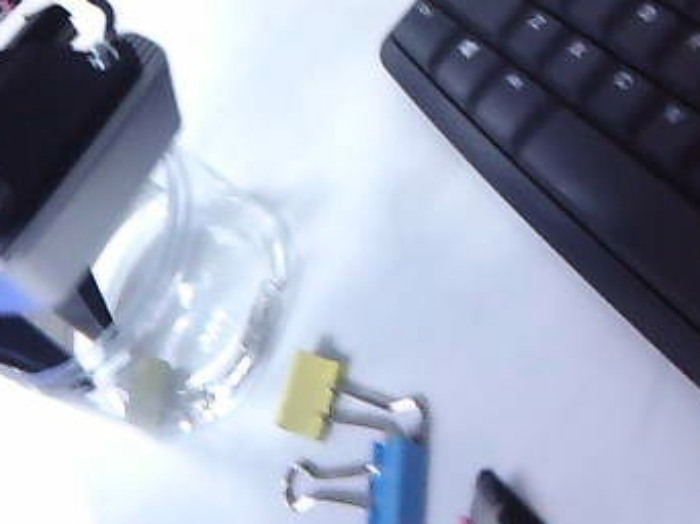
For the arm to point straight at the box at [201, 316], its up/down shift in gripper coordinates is 168 mm down.
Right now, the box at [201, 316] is 265 mm from the gripper tips.
